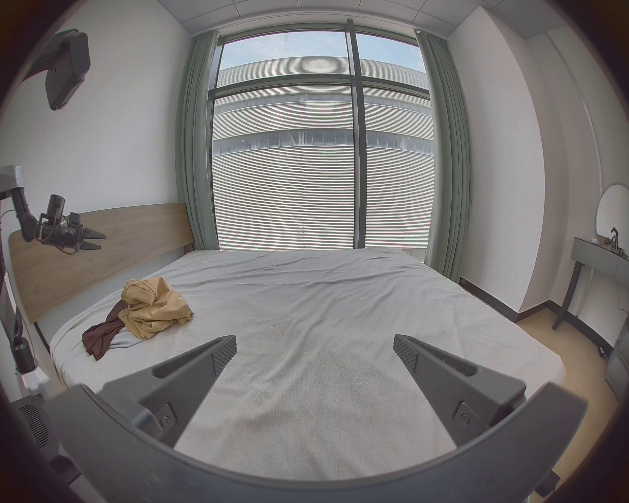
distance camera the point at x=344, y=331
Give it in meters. 0.498
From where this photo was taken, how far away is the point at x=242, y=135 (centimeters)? 136.3
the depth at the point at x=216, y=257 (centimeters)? 126.5
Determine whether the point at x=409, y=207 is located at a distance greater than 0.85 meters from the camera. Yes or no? Yes.
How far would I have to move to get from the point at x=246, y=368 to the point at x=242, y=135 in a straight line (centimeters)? 179.3
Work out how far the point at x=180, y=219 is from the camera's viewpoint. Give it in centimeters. 128.9
